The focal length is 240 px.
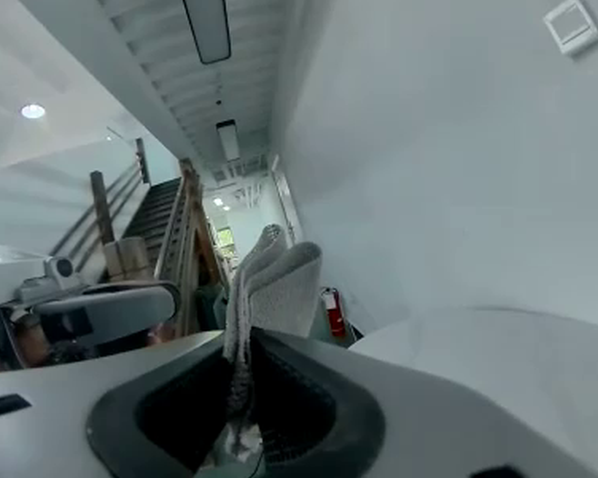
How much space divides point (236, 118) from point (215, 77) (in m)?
0.916

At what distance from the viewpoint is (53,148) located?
1.707 m

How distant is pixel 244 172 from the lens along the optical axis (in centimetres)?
432.5

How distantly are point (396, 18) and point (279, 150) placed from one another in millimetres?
2543

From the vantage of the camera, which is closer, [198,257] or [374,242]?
[374,242]

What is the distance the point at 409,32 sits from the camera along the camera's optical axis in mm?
584

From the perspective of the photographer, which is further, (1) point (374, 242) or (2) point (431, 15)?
(1) point (374, 242)

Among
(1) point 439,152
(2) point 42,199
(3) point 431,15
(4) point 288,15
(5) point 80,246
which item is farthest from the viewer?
(5) point 80,246

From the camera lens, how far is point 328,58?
1.075 m

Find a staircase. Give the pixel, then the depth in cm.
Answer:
(150, 211), 346.0 cm

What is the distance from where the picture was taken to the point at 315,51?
1.150 metres

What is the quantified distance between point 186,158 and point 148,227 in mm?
1257

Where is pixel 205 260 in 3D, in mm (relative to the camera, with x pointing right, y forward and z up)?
(-1135, 2814, -287)

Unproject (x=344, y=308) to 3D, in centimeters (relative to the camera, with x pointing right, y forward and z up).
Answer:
(44.1, 232.5, -66.1)

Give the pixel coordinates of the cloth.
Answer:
[272,278]

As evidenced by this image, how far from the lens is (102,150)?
2795mm

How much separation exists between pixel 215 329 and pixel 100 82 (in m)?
2.274

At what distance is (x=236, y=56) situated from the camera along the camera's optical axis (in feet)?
4.956

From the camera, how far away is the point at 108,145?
2.985m
